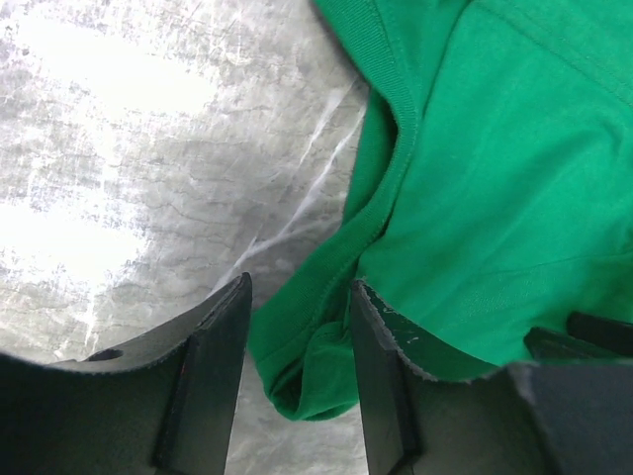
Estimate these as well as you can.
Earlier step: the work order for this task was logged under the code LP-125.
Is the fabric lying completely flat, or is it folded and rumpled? It is folded and rumpled.
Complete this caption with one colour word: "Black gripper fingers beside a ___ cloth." Green
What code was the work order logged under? The work order was logged under the code LP-125.
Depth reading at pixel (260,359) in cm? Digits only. 17
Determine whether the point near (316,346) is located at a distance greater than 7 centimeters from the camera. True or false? True.
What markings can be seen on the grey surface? It has pale streaks and fine scuffs, with bright patches of glare.
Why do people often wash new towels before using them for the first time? Washing removes loose fibres and factory finishes, which helps the towels soak up water better.
